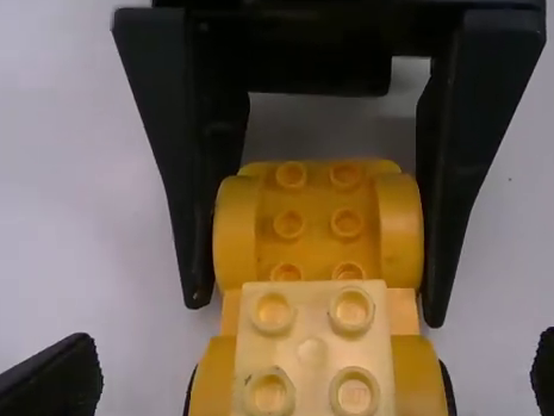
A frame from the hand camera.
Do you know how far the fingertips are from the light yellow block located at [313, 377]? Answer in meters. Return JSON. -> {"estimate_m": 0.004}
